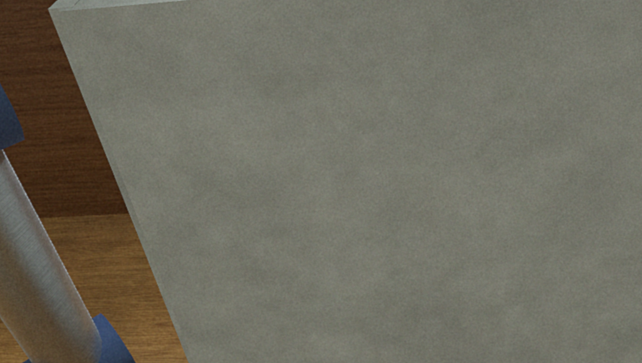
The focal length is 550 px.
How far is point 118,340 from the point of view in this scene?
2.304 ft

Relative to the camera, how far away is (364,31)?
0.923 ft

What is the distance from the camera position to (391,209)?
1.162ft

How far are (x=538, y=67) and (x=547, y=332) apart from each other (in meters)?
0.232

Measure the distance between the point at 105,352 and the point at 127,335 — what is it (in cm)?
20.1

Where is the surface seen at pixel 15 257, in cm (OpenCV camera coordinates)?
(-29.9, 7.4, 53.5)

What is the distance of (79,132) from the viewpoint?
1157 mm

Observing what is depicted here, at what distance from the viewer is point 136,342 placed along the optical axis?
0.872 m

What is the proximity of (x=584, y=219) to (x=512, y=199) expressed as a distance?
53 millimetres

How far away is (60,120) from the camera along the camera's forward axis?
44.88 inches

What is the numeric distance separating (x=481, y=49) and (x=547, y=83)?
43mm

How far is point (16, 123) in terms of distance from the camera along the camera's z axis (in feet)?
1.538

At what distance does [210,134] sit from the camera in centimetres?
32.0

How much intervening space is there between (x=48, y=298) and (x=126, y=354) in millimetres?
158

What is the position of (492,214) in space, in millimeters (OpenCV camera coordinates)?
(109, 21, 356)

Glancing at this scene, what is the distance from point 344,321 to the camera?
425 millimetres

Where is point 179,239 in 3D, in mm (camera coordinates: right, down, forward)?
(-95, 39, 373)

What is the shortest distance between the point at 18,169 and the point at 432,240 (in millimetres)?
1135
